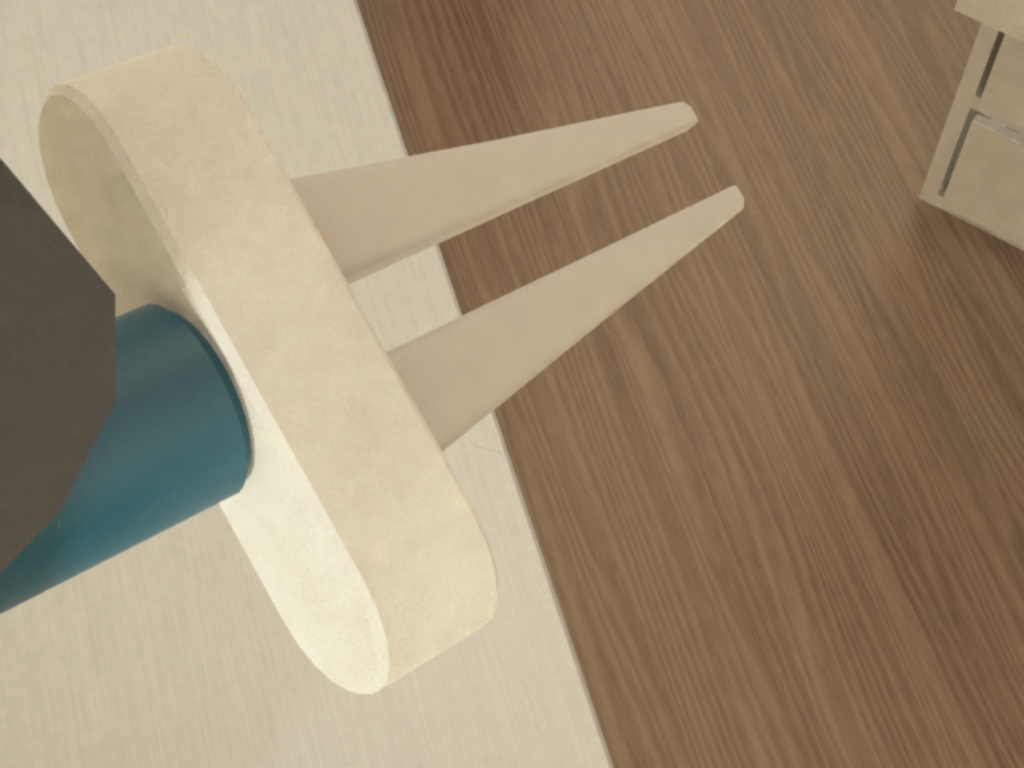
From the look of it, the spot at <800, 27> is 1.91 m from the camera.
The camera is separated from the spot at <60, 314> by 0.20 m.
From the camera's viewpoint, the farther of the spot at <55, 356> and the spot at <811, 389> is the spot at <811, 389>.
The z-distance from the camera to the spot at <211, 733> is 0.65 m.
The camera sees the spot at <445, 98> at a depth of 1.84 m.
Relative to the camera, the spot at <792, 523> sits at a depth of 1.56 m.
